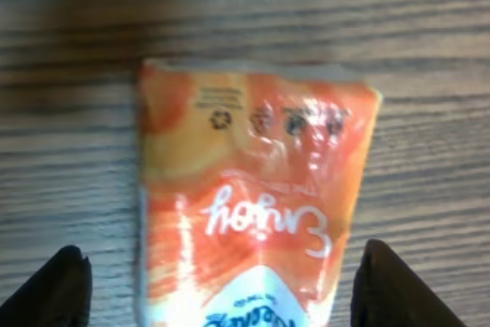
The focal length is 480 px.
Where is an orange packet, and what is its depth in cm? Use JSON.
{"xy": [256, 128], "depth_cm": 9.8}
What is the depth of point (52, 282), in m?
0.075
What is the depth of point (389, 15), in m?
0.126
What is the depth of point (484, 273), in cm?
15.5
